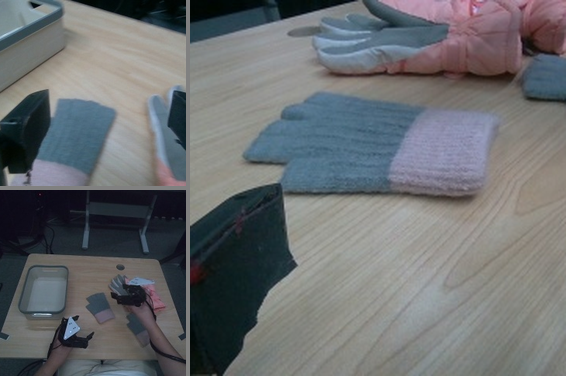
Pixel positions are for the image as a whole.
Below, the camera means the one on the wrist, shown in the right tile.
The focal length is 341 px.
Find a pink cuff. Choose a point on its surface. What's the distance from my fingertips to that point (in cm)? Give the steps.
Where the fingertips would meet: pixel (443, 211), depth: about 11.4 cm
Pink cuff: pixel (444, 154), depth: about 19.5 cm
Ahead = object depth - fingertip depth = 19.5 - 11.4 = 8.1 cm
Right of the fingertips: about 0.8 cm
Down from the fingertips: about -2.7 cm
Straight-line distance = sqrt(ahead^2 + right^2 + down^2) = sqrt(8.1^2 + 0.8^2 + (-2.7)^2) = 8.6 cm
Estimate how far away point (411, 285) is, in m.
0.147
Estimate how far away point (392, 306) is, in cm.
14.0
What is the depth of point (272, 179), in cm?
20.8
